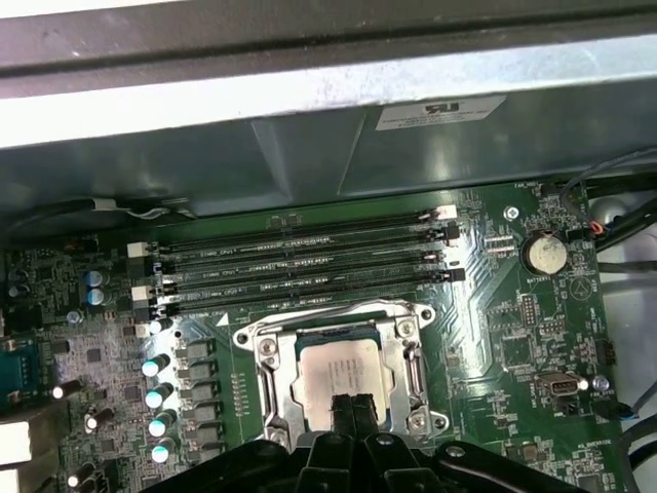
Operator: If I'm looking through this camera, how far away is the metal-framed socket at (261, 344)?
Robot: 8.0 inches
Operator: Estimate depth: pixel (418, 145).
Robot: 5.2 inches
Operator: Estimate the true distance between the metal-framed socket at (261, 344) and the coin battery at (541, 253).
Robot: 6.0 inches
Operator: Camera distance of the coin battery at (541, 253)?
Robot: 8.3 inches
Operator: Please report the distance between the lens and pixel (576, 104).
Robot: 4.3 inches
Operator: Which object, pixel (397, 135) or pixel (421, 307), has more distance to the camera?
Robot: pixel (421, 307)
